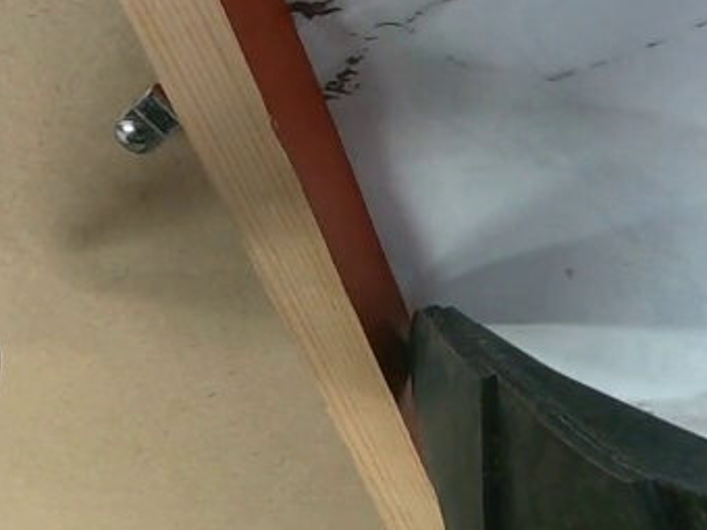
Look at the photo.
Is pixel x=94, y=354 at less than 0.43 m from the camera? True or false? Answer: True.
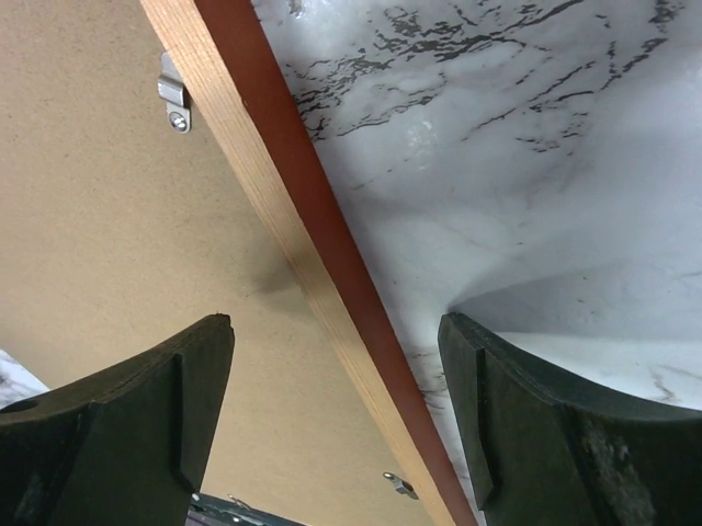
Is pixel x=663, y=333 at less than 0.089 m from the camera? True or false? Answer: False.
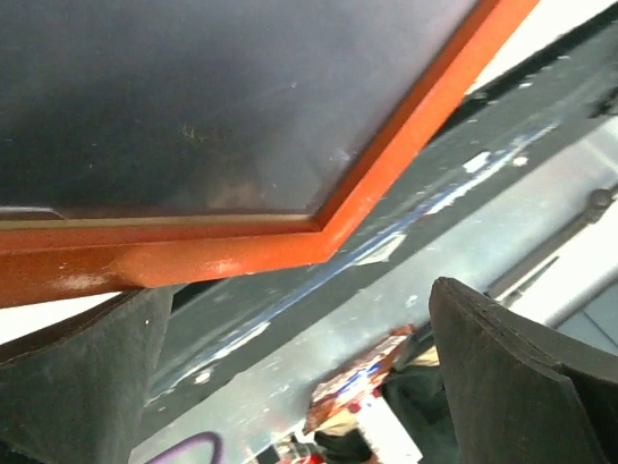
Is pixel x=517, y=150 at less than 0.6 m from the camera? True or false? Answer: True.
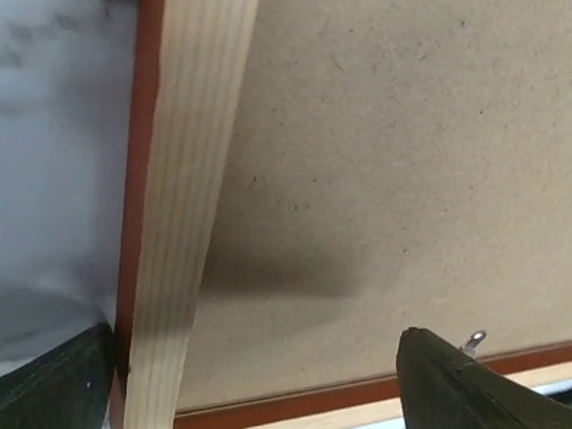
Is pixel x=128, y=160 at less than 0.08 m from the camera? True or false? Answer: False.
